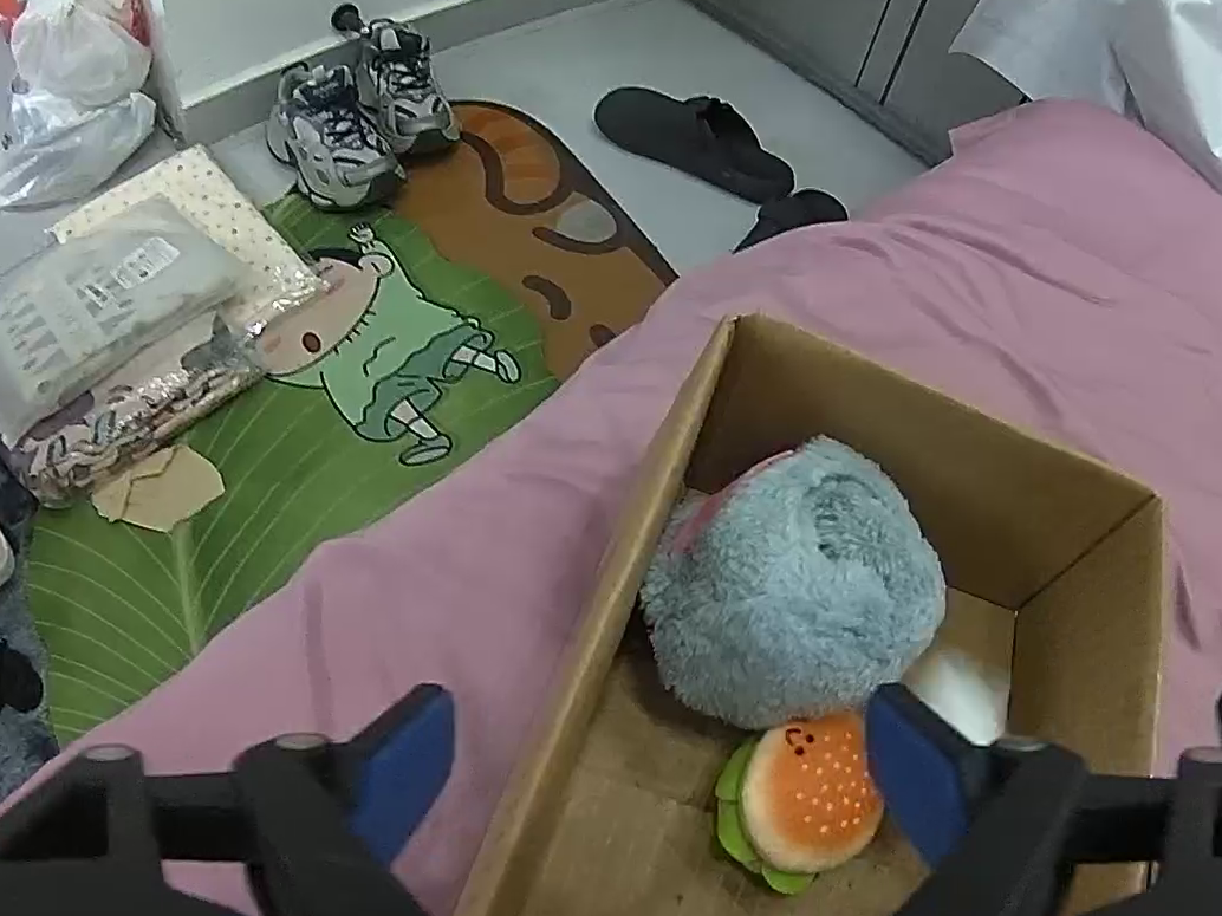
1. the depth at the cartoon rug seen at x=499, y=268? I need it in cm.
98.4
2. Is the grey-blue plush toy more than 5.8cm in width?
Yep
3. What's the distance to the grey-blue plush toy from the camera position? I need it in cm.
23.1
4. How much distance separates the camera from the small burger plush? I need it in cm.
24.7
